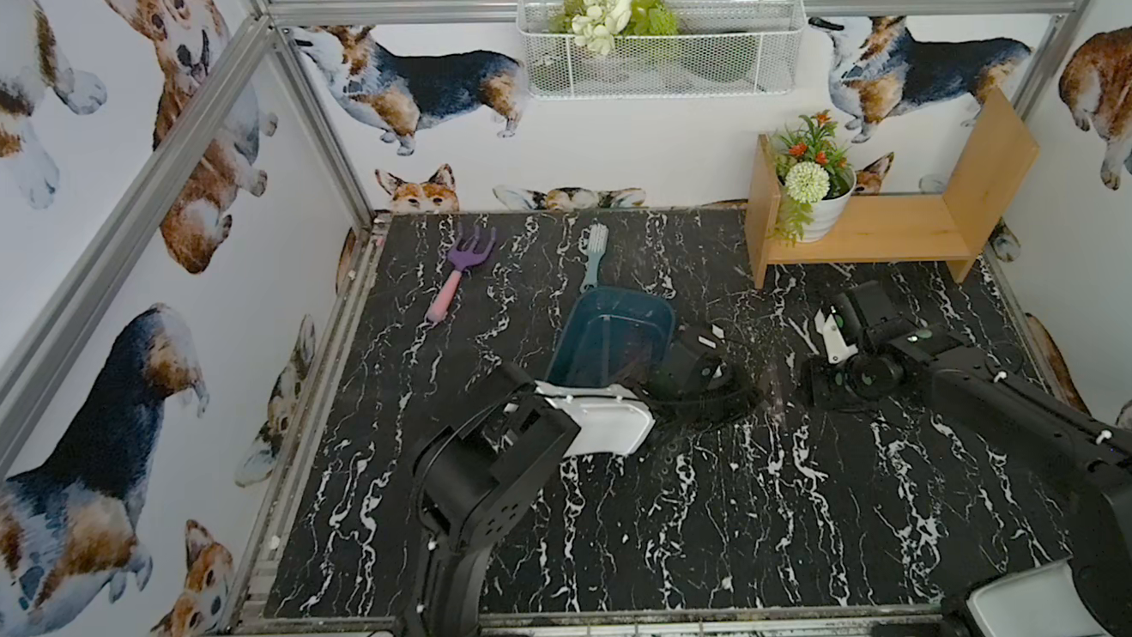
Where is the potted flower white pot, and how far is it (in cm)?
(815, 177), 95.8 cm
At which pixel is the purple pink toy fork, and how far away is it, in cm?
(461, 257), 117.1 cm
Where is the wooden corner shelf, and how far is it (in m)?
(953, 227), 1.116 m
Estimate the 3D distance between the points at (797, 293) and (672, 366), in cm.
42.8
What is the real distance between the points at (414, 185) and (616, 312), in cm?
47.7
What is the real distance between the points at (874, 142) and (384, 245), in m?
0.929
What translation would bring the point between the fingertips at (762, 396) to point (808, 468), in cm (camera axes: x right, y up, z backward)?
6.3, -9.9, 1.6
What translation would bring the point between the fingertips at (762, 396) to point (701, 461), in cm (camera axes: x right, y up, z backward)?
-8.9, -9.3, 0.4
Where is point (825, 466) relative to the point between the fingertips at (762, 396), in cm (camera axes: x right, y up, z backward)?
8.7, -9.8, 1.1
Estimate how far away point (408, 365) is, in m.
1.028
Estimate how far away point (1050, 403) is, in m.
0.531
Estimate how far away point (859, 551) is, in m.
0.843
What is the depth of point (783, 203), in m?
0.988
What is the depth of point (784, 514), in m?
0.872
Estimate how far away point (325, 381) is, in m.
1.035
